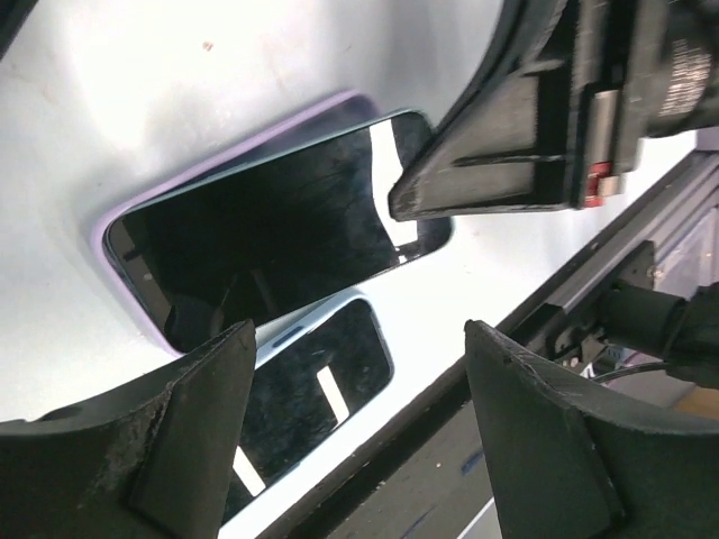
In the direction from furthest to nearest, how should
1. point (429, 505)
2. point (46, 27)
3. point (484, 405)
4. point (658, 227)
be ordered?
1. point (658, 227)
2. point (429, 505)
3. point (46, 27)
4. point (484, 405)

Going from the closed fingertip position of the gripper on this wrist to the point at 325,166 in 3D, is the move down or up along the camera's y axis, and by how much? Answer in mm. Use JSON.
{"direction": "up", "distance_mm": 65}

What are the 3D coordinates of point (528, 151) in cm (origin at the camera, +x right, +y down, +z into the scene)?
(7.6, -5.6, 20.0)

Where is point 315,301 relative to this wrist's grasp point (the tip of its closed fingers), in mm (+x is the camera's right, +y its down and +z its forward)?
(-22, -4, 69)

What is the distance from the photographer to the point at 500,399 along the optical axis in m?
0.109

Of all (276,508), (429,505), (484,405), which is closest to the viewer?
(484,405)

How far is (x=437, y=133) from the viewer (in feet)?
0.666

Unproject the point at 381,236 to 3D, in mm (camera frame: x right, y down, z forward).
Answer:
(9, -18, 212)

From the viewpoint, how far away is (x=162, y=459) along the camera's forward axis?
0.268 ft

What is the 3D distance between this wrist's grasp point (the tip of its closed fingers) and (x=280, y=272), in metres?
0.069

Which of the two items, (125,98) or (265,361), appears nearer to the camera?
(125,98)

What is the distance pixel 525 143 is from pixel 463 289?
0.467 ft

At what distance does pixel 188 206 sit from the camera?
18.3cm

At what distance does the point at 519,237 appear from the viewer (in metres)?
0.350

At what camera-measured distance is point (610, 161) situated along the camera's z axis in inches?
7.36

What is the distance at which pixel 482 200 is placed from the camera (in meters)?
0.208

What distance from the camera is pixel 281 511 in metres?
0.266

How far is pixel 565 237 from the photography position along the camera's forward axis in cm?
39.2

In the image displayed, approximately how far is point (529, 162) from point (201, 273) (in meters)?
0.155

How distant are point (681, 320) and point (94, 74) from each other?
44.8 cm

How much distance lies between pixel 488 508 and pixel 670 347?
216 mm

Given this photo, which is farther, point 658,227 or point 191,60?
point 658,227

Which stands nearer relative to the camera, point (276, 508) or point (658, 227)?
point (276, 508)

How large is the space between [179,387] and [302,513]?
236 millimetres

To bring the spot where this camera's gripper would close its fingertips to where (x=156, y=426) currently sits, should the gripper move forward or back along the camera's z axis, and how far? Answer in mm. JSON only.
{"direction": "back", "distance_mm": 70}

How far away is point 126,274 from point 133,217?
25 millimetres

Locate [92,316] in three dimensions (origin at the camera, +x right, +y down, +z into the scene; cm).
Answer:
(-11.4, 1.8, 18.3)
